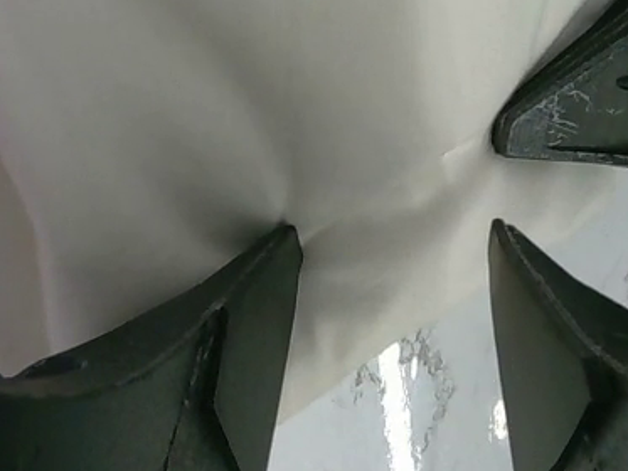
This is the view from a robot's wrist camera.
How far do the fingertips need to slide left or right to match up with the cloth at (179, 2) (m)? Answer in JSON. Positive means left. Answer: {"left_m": 0.042}
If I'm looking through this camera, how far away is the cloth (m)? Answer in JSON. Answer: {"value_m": 0.133}
